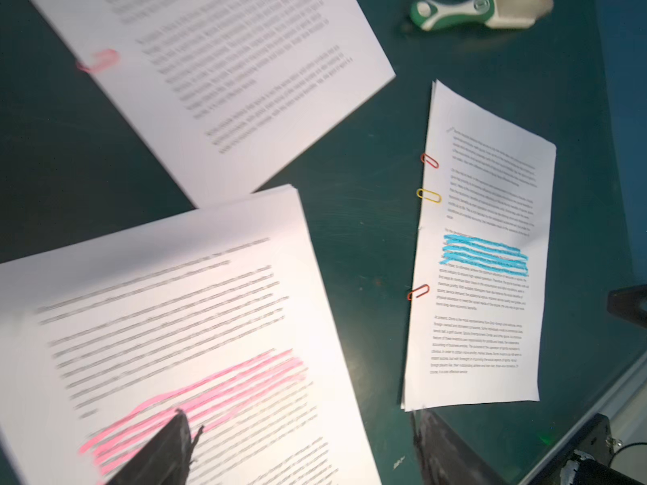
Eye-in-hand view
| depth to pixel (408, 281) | 26 cm |
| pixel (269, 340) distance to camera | 20 cm |
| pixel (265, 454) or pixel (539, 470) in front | pixel (265, 454) |
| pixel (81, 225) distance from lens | 15 cm |
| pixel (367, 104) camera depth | 25 cm |
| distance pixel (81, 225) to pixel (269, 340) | 14 cm |
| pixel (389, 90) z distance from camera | 26 cm |
